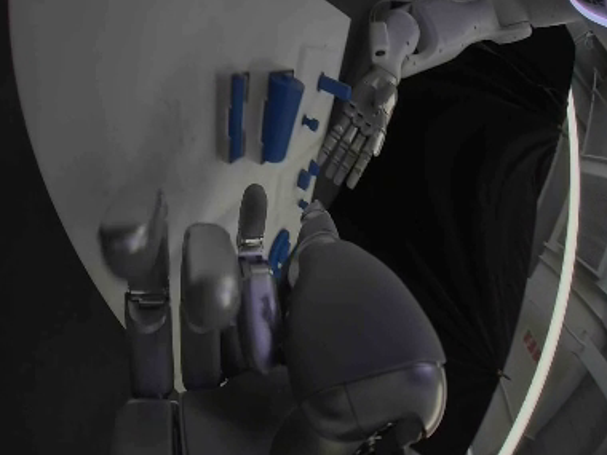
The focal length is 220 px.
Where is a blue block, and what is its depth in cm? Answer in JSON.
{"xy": [285, 91], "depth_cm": 16.6}
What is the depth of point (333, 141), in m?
0.364
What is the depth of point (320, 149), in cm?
38.8
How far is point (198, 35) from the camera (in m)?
0.108
